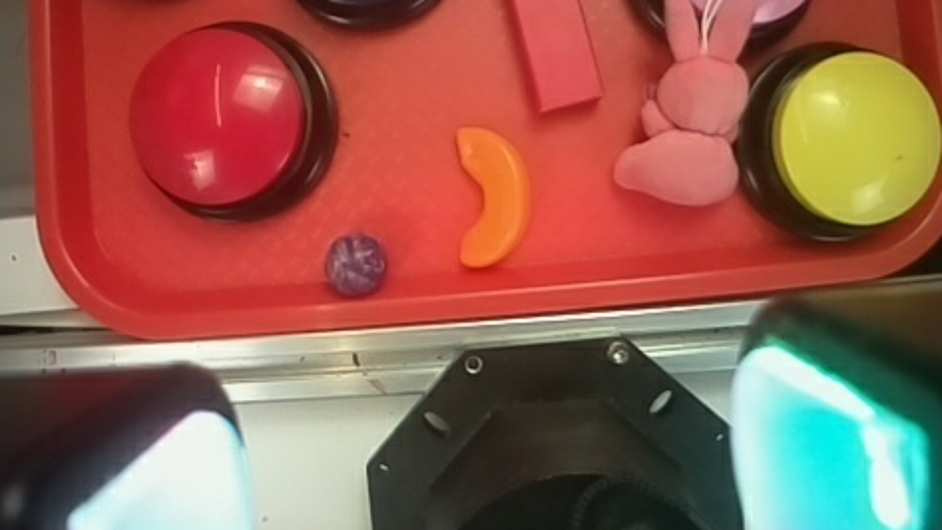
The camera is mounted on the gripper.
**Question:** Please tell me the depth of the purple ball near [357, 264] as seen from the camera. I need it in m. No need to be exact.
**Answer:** It's roughly 0.27 meters from the lens.

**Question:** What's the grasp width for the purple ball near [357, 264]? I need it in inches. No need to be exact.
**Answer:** Around 1 inch across.

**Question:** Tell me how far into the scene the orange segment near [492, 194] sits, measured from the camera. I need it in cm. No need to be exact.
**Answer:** 29 centimeters or so.

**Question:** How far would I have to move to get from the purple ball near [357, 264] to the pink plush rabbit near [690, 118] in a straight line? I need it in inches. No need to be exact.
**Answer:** Roughly 6 inches in a straight line.

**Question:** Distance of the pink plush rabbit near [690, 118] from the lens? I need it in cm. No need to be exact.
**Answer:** Maybe 26 centimeters.

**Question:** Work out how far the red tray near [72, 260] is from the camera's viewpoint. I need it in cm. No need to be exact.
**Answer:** The depth is 28 centimeters.

